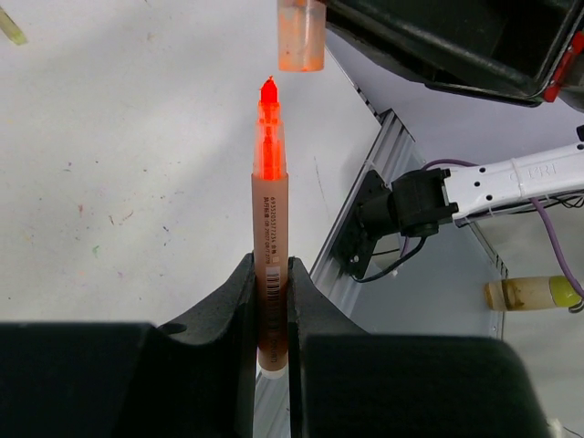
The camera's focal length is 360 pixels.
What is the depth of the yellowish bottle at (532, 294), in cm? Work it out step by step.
Actual span ≈ 6.9 cm
Edge pixels: (531, 277), (533, 309)
Apparent span = √((533 − 531)² + (309 − 277)²) = 32 px
Distance from the camera = focal length × actual span / apparent span = 360 × 6.9 / 32 = 77.6 cm
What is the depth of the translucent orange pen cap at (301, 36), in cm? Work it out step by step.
Actual span ≈ 1.2 cm
Edge pixels: (278, 36), (325, 36)
Apparent span = 325 − 278 = 47 px
Distance from the camera = focal length × actual span / apparent span = 360 × 1.2 / 47 = 9.2 cm
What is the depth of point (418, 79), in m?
0.13
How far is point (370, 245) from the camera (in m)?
0.56
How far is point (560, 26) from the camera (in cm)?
9.9
